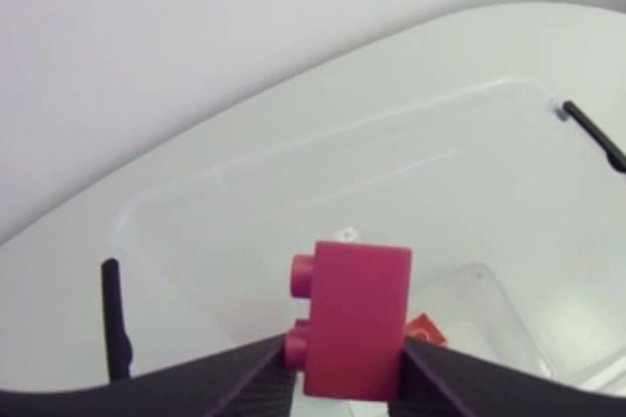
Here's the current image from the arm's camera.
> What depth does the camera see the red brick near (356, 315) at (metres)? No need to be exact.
0.10 m
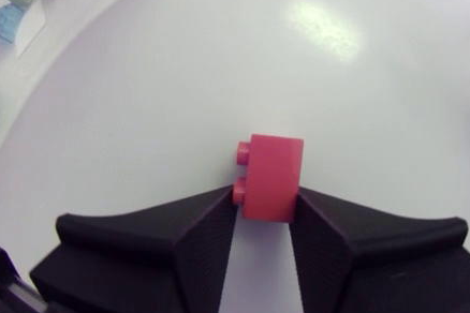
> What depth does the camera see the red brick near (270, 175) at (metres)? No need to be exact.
0.09 m
